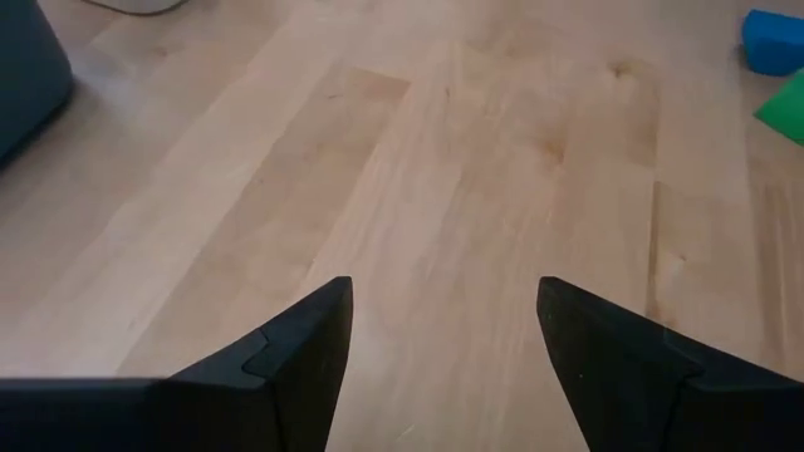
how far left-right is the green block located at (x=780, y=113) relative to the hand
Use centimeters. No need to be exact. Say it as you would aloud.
Right: twenty centimetres

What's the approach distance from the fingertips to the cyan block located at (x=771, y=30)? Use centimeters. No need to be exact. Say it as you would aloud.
Seventeen centimetres

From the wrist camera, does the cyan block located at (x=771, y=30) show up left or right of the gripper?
Right

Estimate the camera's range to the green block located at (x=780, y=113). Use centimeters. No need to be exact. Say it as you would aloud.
Twenty-two centimetres

